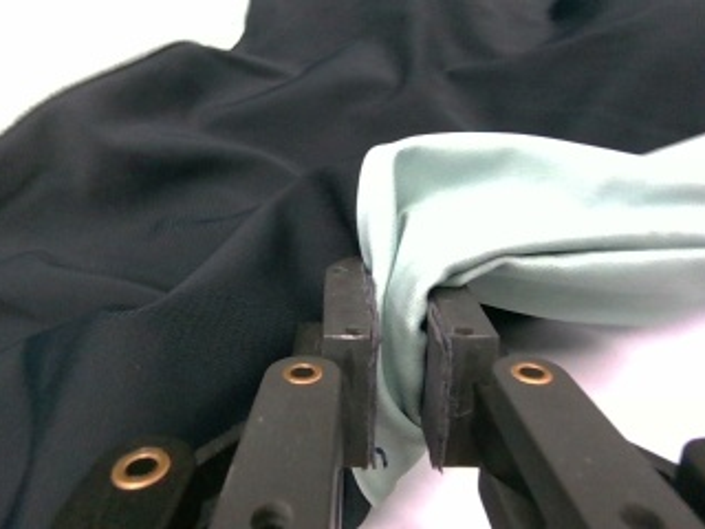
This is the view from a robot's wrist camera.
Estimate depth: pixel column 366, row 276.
That's 4.0 inches.
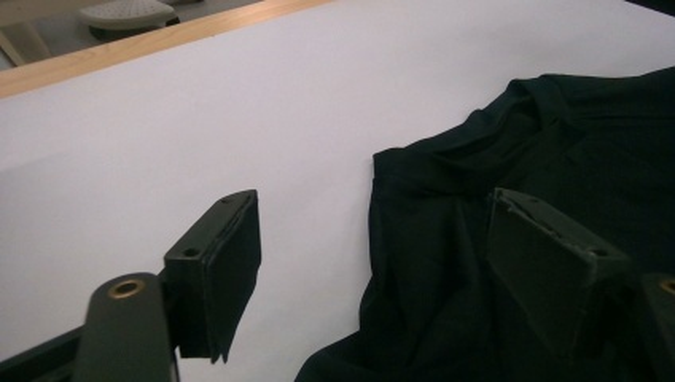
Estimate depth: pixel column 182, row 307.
That's 2.7 inches.
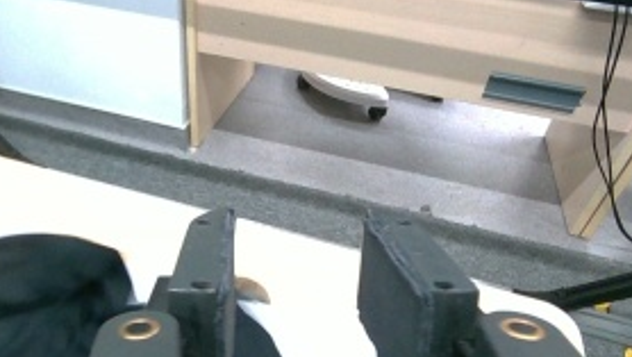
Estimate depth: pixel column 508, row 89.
That's 51.1 inches.
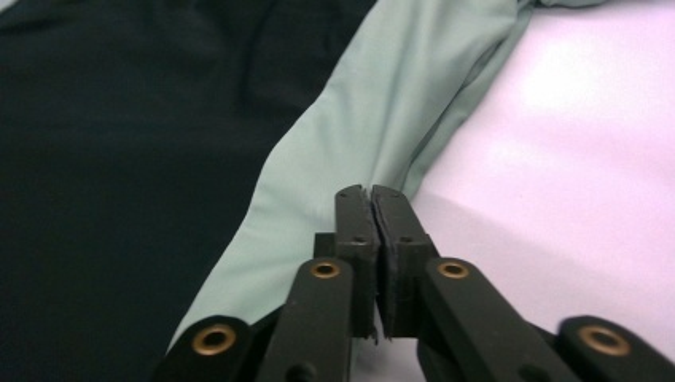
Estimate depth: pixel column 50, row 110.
That's 7.5 inches.
